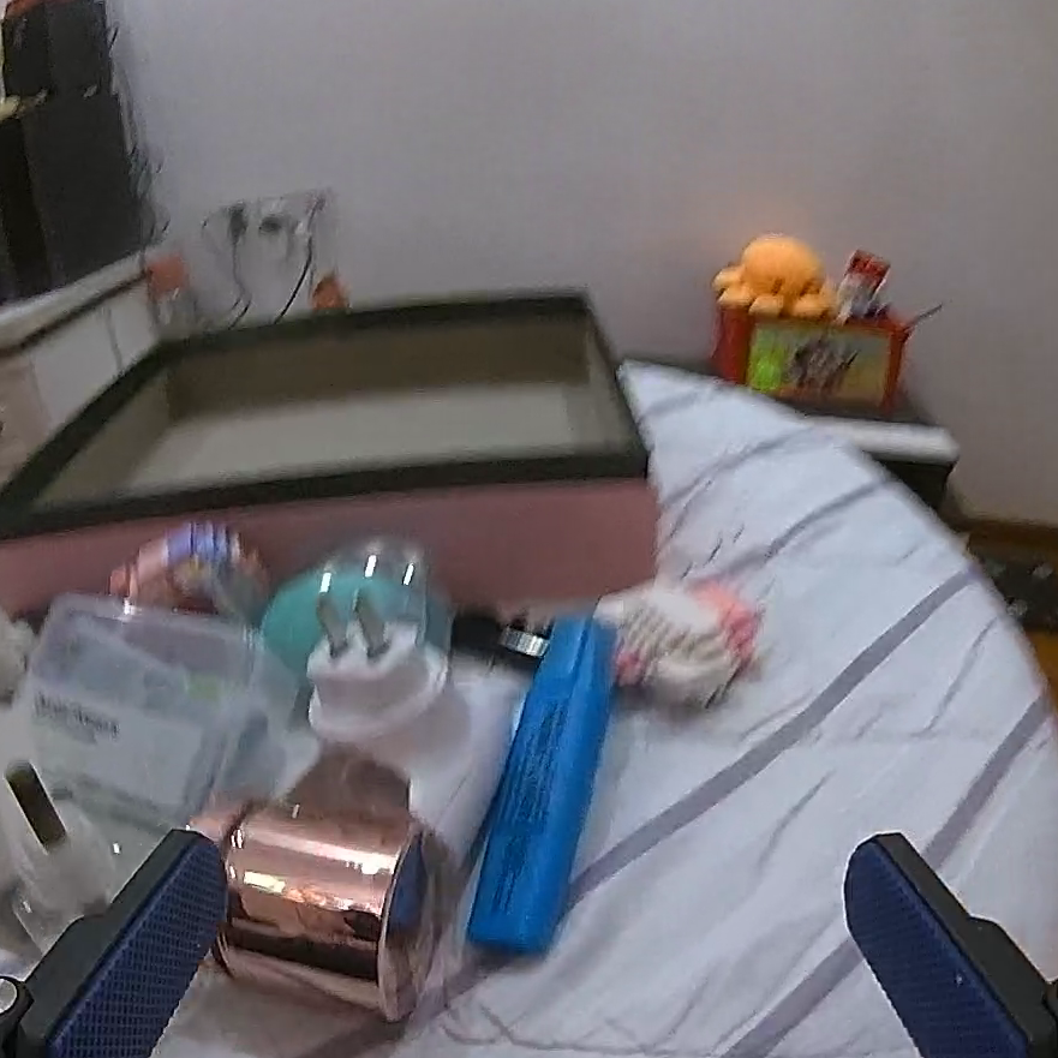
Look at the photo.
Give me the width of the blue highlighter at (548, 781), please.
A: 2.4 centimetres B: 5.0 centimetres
A
